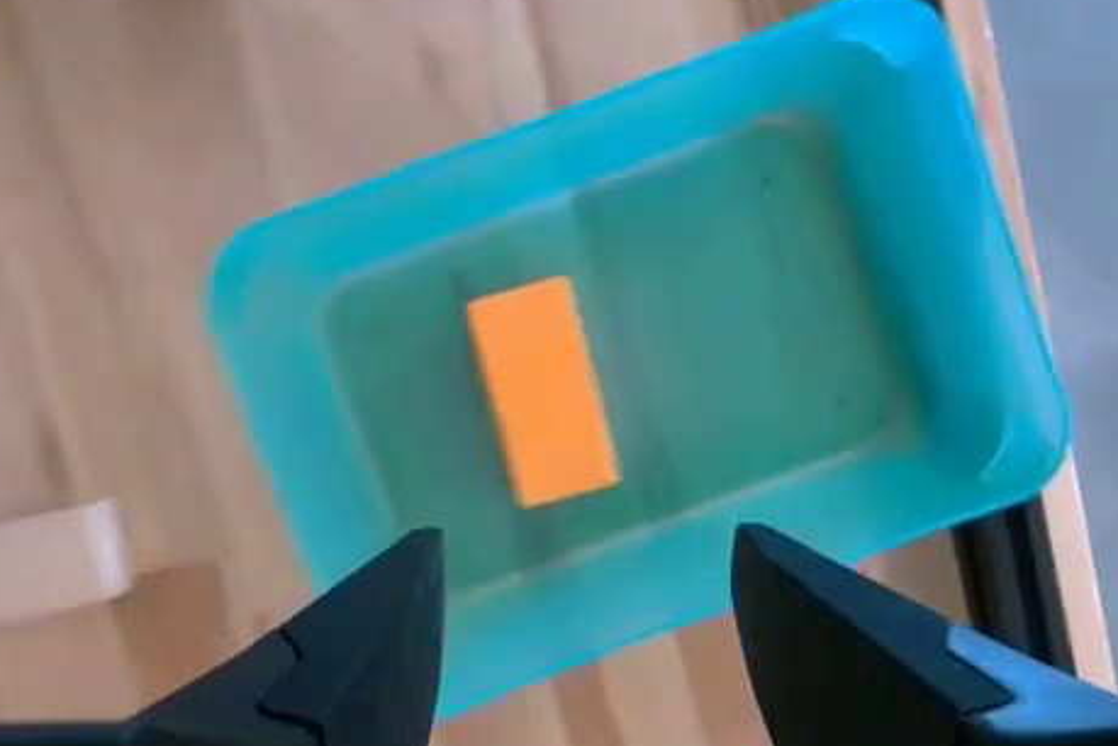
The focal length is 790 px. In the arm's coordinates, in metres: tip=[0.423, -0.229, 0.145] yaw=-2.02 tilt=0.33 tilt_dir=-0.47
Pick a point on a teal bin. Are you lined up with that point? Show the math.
Teal bin: at (924, 252)
Going straight down, the gripper lands at: (558, 476)
Gap right in the picture: about 0.102 m
Gap up in the picture: about 0.063 m
Picture right, in the arm's axes = (cos(yaw), sin(yaw)) = (cos(-2.02), sin(-2.02)) = (-0.434, -0.901)
Picture up, in the arm's axes = (-sin(yaw), cos(yaw)) = (0.901, -0.434)
Move = gap right * picture right + gap up * picture up = 0.102 * (-0.434, -0.901) + 0.063 * (0.901, -0.434) = (0.012, -0.119) m
New position = tip + move = (0.423, -0.229) + (0.012, -0.119) = (0.435, -0.348) m
Distance to move = sqrt(0.012^2 + (-0.119)^2) = 0.120 m
Lined up (within 0.02 m)? 0.120 >= 0.02, so no
